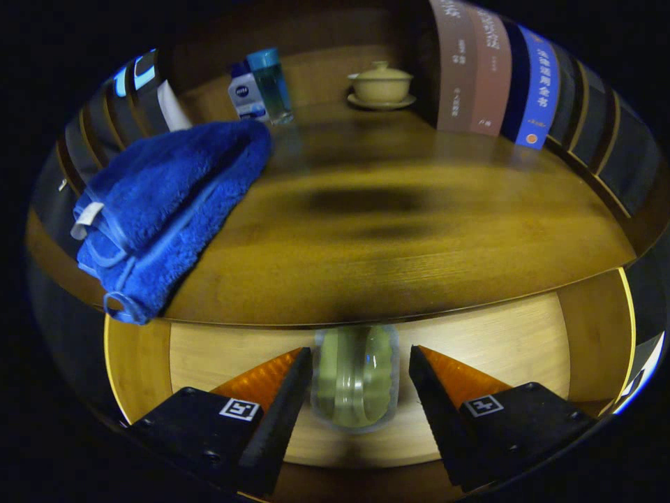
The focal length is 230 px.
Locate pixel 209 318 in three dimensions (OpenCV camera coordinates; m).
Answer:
(-0.066, 0.038, 0.101)

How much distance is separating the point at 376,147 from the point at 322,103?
190 millimetres

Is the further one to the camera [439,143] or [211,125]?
[439,143]

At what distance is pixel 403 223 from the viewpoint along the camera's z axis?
0.114 meters

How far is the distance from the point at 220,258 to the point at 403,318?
4.14 inches

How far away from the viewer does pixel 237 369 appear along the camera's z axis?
110 millimetres

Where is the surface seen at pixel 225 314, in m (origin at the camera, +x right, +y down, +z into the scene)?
(-0.056, 0.035, 0.101)

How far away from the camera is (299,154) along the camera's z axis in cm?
17.7

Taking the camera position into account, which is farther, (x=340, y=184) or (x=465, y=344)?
(x=340, y=184)

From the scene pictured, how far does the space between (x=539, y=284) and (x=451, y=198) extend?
7.7cm

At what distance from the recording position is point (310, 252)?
113 millimetres

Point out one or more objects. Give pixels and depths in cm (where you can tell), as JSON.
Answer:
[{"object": "cream-coloured lidded cup", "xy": [382, 85]}, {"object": "towel", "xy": [169, 199], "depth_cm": 10.3}, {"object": "worktop", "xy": [396, 244], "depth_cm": 10.7}, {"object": "clear greenish glass", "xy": [355, 374]}, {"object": "translucent teal bottle", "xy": [271, 84]}, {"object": "open drawer", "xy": [508, 343], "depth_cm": 9.1}]

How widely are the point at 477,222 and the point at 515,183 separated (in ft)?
0.224

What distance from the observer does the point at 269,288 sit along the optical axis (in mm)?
105

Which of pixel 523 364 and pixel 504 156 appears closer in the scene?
pixel 523 364

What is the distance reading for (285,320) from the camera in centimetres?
9.5

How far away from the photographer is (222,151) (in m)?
0.128

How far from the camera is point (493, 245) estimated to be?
0.097 m
